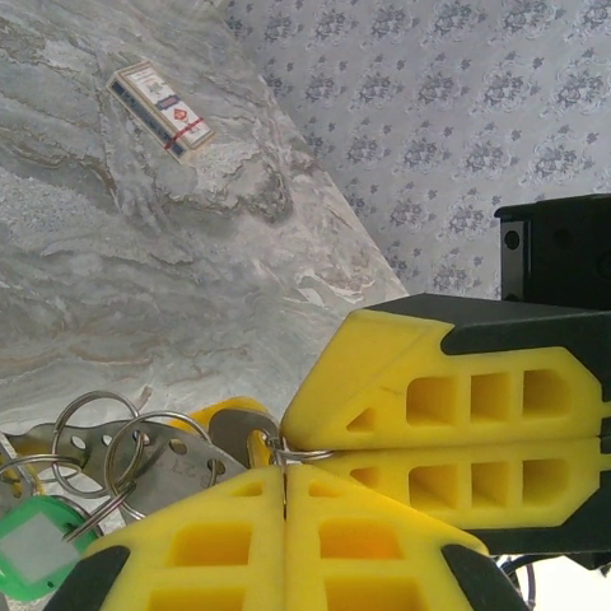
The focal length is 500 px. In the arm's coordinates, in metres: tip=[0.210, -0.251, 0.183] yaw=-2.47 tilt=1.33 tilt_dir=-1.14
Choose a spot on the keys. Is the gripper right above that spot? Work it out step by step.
Keys: pixel (122, 461)
Where the gripper would land: left of the image
Gap right in the image ≈ -0.015 m (as if seen from straight overhead; perspective puts the point's pixel right of the landing spot)
Gap up in the image ≈ 0.017 m
Image right, in the arm's axes = (cos(yaw), sin(yaw)) = (cos(-2.47), sin(-2.47)) = (-0.783, -0.622)
Image up, in the arm's axes = (-sin(yaw), cos(yaw)) = (0.622, -0.783)
Move = gap right * image right + gap up * image up = -0.015 * (-0.783, -0.622) + 0.017 * (0.622, -0.783) = (0.022, -0.004) m
Goal = tip + move = (0.210, -0.251) + (0.022, -0.004) = (0.232, -0.255) m
Distance to move = sqrt(0.022^2 + (-0.004)^2) = 0.022 m
Lined up (within 0.02 m)? 0.022 >= 0.02, so no
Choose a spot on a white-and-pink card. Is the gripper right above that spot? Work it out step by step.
White-and-pink card: pixel (159, 108)
Where the gripper would land: left of the image
Gap right in the image ≈ -0.014 m (as if seen from straight overhead; perspective puts the point's pixel right of the landing spot)
Gap up in the image ≈ 0.378 m
Image right, in the arm's axes = (cos(yaw), sin(yaw)) = (cos(-2.47), sin(-2.47)) = (-0.783, -0.622)
Image up, in the arm's axes = (-sin(yaw), cos(yaw)) = (0.622, -0.783)
Move = gap right * image right + gap up * image up = -0.014 * (-0.783, -0.622) + 0.378 * (0.622, -0.783) = (0.246, -0.287) m
Goal = tip + move = (0.210, -0.251) + (0.246, -0.287) = (0.456, -0.538) m
Distance to move = sqrt(0.246^2 + (-0.287)^2) = 0.378 m
Lined up (within 0.02 m)? 0.378 >= 0.02, so no
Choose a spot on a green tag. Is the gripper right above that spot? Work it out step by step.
Green tag: pixel (24, 550)
Where the gripper would land: left of the image
Gap right in the image ≈ -0.020 m (as if seen from straight overhead; perspective puts the point's pixel right of the landing spot)
Gap up in the image ≈ 0.002 m
Image right, in the arm's axes = (cos(yaw), sin(yaw)) = (cos(-2.47), sin(-2.47)) = (-0.783, -0.622)
Image up, in the arm's axes = (-sin(yaw), cos(yaw)) = (0.622, -0.783)
Move = gap right * image right + gap up * image up = -0.020 * (-0.783, -0.622) + 0.002 * (0.622, -0.783) = (0.017, 0.011) m
Goal = tip + move = (0.210, -0.251) + (0.017, 0.011) = (0.227, -0.240) m
Distance to move = sqrt(0.017^2 + 0.011^2) = 0.02025 m
Lined up (within 0.02 m)? 0.02025 >= 0.02, so no
